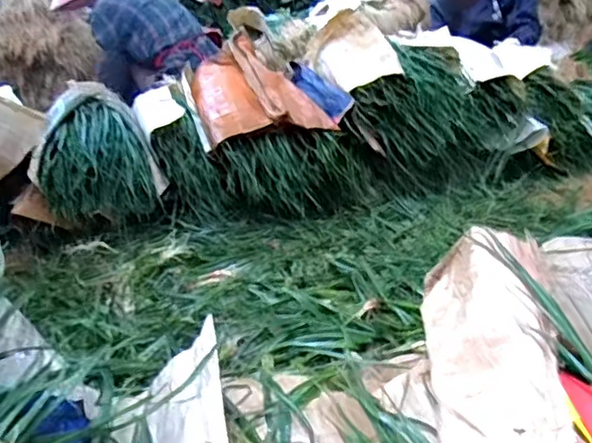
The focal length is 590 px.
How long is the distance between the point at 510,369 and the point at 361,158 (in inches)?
44.92

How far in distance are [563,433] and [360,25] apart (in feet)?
5.401

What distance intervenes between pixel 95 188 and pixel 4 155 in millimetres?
257

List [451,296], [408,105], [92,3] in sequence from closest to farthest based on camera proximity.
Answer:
[451,296], [408,105], [92,3]

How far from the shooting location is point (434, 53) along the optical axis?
5.985 ft

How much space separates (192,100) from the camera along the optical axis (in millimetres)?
1921

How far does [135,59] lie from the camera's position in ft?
7.862

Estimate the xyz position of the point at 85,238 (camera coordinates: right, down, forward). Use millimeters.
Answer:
(-582, 46, 1636)

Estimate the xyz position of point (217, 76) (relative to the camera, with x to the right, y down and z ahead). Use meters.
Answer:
(-0.258, -0.475, 1.939)

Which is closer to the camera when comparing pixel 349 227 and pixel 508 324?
pixel 508 324

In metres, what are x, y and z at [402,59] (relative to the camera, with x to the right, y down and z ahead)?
(0.330, -0.504, 1.838)

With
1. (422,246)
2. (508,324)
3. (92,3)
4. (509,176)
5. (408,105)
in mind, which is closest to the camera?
(508,324)

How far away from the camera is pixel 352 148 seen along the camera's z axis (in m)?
1.804

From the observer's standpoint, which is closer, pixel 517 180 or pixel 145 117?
pixel 145 117

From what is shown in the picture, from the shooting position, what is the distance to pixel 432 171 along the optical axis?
186.0 cm

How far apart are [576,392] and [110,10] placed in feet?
7.470

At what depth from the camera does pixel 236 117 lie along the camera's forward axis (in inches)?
67.56

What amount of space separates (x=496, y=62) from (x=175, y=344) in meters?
1.494

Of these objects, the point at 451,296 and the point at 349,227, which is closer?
the point at 451,296

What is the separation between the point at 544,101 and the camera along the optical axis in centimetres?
209.7

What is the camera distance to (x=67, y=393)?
66.5 centimetres

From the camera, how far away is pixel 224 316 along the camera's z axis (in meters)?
1.158

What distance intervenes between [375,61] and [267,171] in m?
0.553
